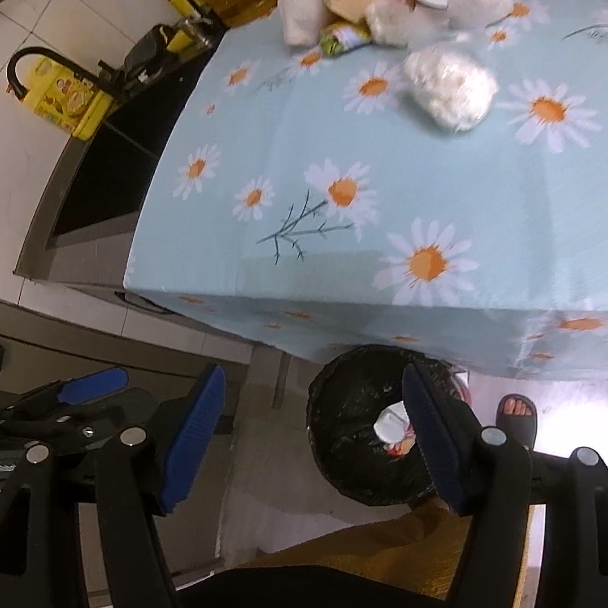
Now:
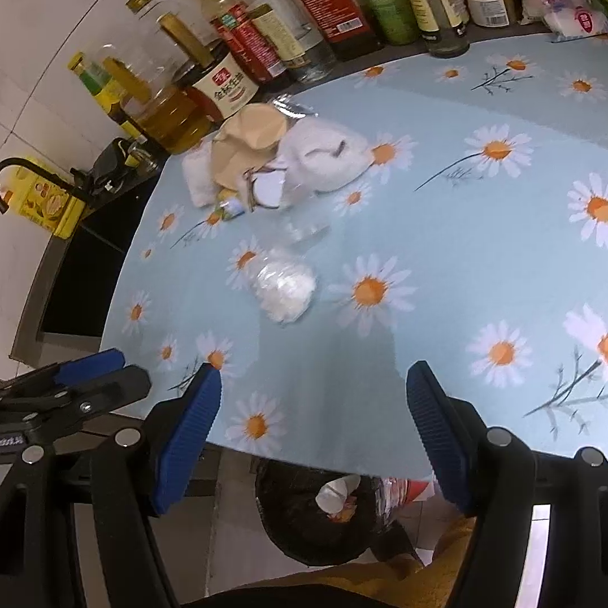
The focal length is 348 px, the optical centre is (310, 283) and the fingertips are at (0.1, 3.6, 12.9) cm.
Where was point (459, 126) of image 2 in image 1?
[583, 4]
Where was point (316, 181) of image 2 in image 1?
[470, 4]
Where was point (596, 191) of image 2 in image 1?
out of view
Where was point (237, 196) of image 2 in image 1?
[354, 26]
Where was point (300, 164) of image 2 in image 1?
out of view
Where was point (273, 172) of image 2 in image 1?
out of view
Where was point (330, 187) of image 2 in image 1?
[475, 20]
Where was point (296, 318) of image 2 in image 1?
[473, 125]
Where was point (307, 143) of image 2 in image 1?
out of view
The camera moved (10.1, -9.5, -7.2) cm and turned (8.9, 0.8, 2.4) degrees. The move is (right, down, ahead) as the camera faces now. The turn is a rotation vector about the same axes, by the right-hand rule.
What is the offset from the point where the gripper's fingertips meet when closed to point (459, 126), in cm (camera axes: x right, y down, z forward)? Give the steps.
Match in image 1: (583, 4)
Lens distortion: too large to triangulate
Depth ≈ 26.8 cm
Right of the camera ≈ 13.3 cm
Down from the camera ≈ -14.0 cm
Offset = (right, down, depth) − fingertips = (13.3, -14.0, 26.8) − (0.1, 3.6, 12.9) = (13.2, -17.6, 13.9) cm
Between the fingers? no
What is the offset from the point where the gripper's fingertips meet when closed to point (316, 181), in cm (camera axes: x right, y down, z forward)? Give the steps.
Match in image 1: (470, 4)
Lens distortion: too large to triangulate
Depth ≈ 27.1 cm
Right of the camera ≈ 0.5 cm
Down from the camera ≈ -8.2 cm
Offset = (right, down, depth) − fingertips = (0.5, -8.2, 27.1) − (0.1, 3.6, 12.9) = (0.4, -11.8, 14.2) cm
Between the fingers? no
